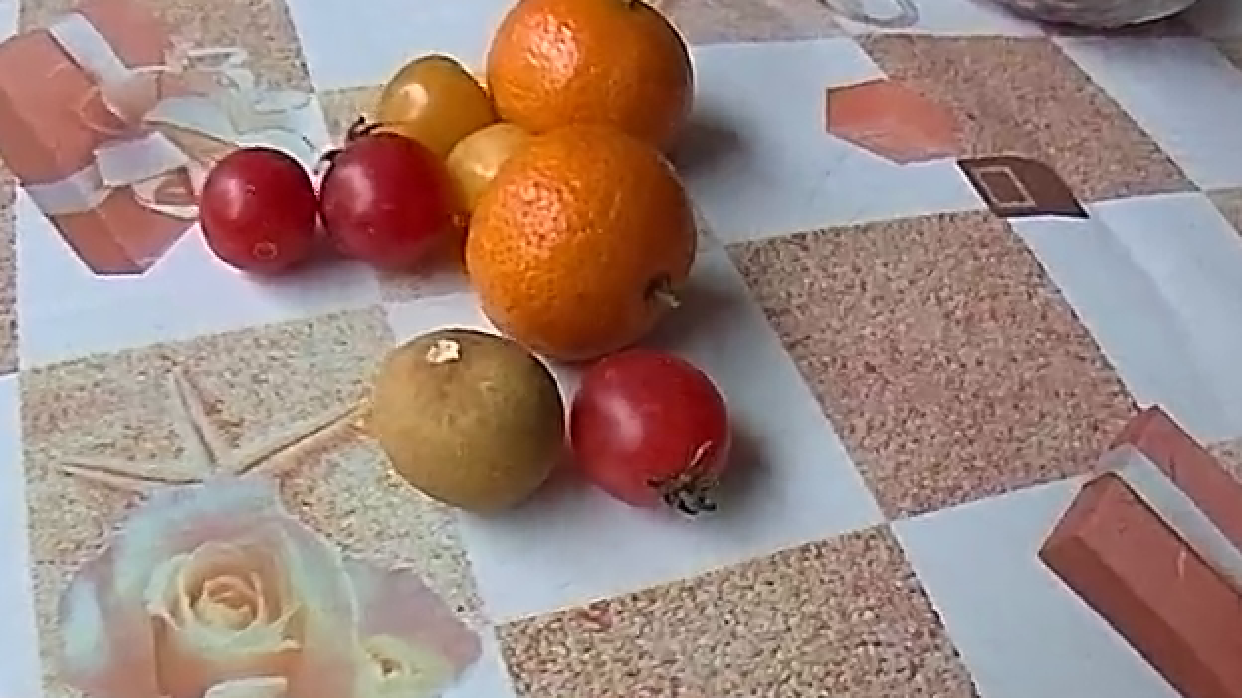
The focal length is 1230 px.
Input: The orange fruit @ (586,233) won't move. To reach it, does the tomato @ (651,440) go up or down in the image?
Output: Up.
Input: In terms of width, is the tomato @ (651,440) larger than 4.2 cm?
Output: No.
